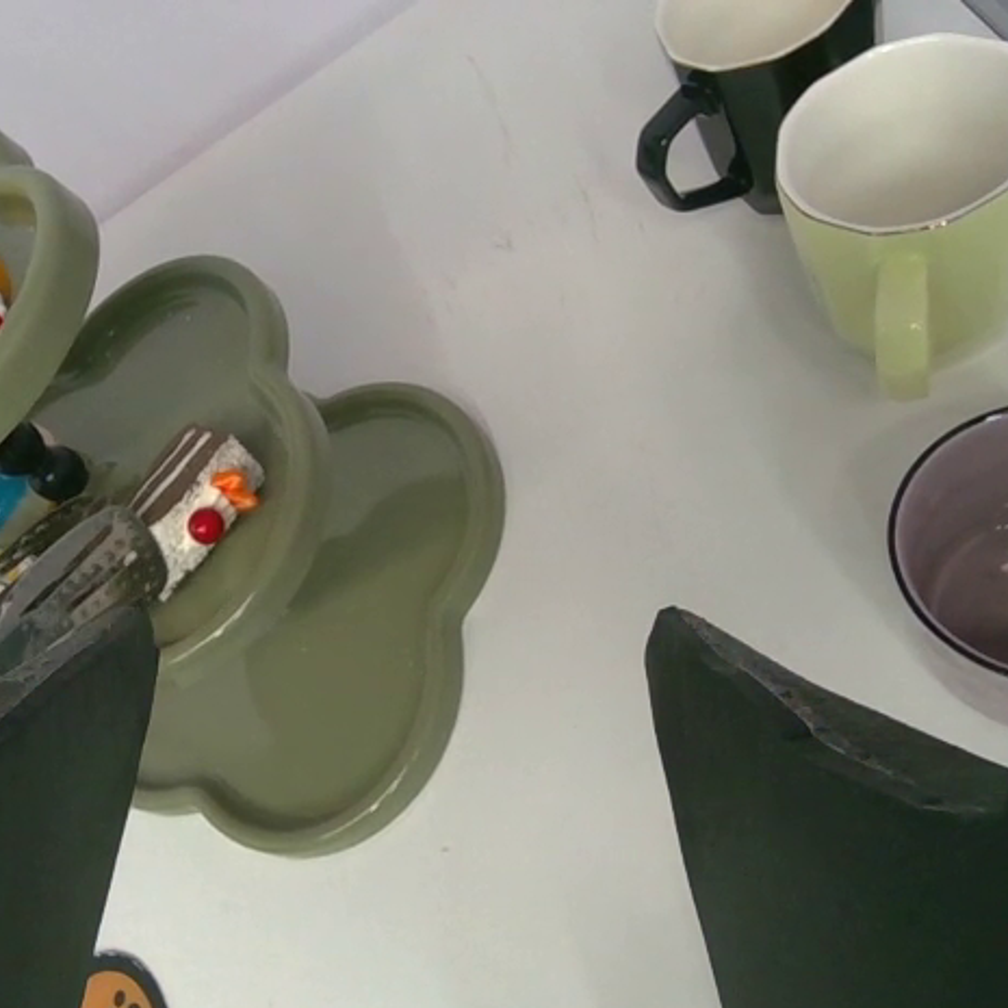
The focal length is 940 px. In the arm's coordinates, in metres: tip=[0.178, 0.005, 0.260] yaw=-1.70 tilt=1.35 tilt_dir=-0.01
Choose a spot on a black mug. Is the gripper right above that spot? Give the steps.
Black mug: pixel (751, 48)
Spot straight below the gripper: (721, 810)
Gap right in the image ≈ 0.069 m
Gap up in the image ≈ 0.278 m
Image right, in the arm's axes = (cos(yaw), sin(yaw)) = (cos(-1.70), sin(-1.70)) = (-0.129, -0.992)
Image up, in the arm's axes = (-sin(yaw), cos(yaw)) = (0.992, -0.129)
Move = gap right × image right + gap up × image up = 0.069 × (-0.129, -0.992) + 0.278 × (0.992, -0.129) = (0.267, -0.104) m
Goal = tip + move = (0.178, 0.005) + (0.267, -0.104) = (0.445, -0.099) m
Distance to move = √(0.267² + (-0.104)²) = 0.287 m
Lined up (within 0.02 m)? 0.287 ≥ 0.02, so no
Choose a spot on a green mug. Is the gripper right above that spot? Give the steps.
Green mug: pixel (918, 135)
Spot straight below the gripper: (721, 810)
Gap right in the image ≈ 0.116 m
Gap up in the image ≈ 0.222 m
Image right, in the arm's axes = (cos(yaw), sin(yaw)) = (cos(-1.70), sin(-1.70)) = (-0.129, -0.992)
Image up, in the arm's axes = (-sin(yaw), cos(yaw)) = (0.992, -0.129)
Move = gap right × image right + gap up × image up = 0.116 × (-0.129, -0.992) + 0.222 × (0.992, -0.129) = (0.205, -0.144) m
Goal = tip + move = (0.178, 0.005) + (0.205, -0.144) = (0.383, -0.139) m
Distance to move = √(0.205² + (-0.144)²) = 0.251 m
Lined up (within 0.02 m)? 0.251 ≥ 0.02, so no
